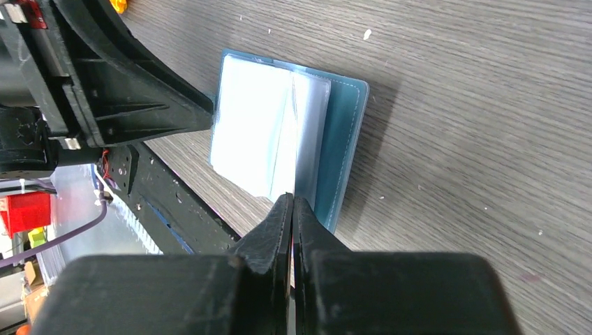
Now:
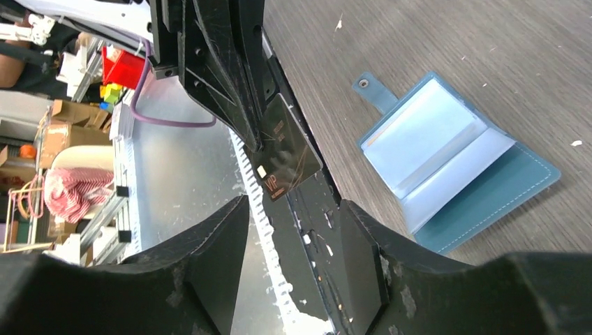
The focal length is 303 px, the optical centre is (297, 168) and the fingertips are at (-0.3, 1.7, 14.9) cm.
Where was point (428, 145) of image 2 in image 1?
[262, 123]
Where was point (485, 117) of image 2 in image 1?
[285, 62]
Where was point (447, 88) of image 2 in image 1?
[243, 56]
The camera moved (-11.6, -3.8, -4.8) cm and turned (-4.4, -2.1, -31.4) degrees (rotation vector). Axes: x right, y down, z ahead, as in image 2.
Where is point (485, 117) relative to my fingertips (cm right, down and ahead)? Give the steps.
In image 1: (285, 62)
Lens distortion: small
Without the rotation = (285, 62) rotated by (4.4, 2.1, 31.4) degrees = (361, 49)
Shift in x = 361 - 485 = -124 px
Pixels from centre = 361 - 297 = 64 px
Depth = (focal length * move right - pixels from centre * move ahead) / shift = (303 * (-11.6) - 64 * (-4.8)) / (-124) = (-3514.8 - (-307.2)) / (-124) = -3207.6 / (-124) = 25.9 cm
Right of the camera: about 16.3 cm
Down from the camera: about -4.4 cm
From the fingertips = (right, down, depth) - fingertips = (16.3, -4.4, 25.9) - (-0.3, 1.7, 14.9) = (16.6, -6.1, 11.0) cm
Would the fingertips close on that exact spot? no
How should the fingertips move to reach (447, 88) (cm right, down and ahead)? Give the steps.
In image 1: (243, 56)
Lens distortion: small
Without the rotation = (243, 56) rotated by (4.4, 2.1, 31.4) degrees = (327, 21)
Shift in x = 327 - 447 = -120 px
Pixels from centre = 327 - 297 = 30 px
Depth = (focal length * move right - pixels from centre * move ahead) / shift = (303 * (-11.6) - 30 * (-4.8)) / (-120) = (-3514.8 - (-144)) / (-120) = -3370.8 / (-120) = 28.1 cm
Right of the camera: about 14.1 cm
Down from the camera: about -7.5 cm
From the fingertips = (right, down, depth) - fingertips = (14.1, -7.5, 28.1) - (-0.3, 1.7, 14.9) = (14.4, -9.2, 13.2) cm
Would the fingertips close on that exact spot? no
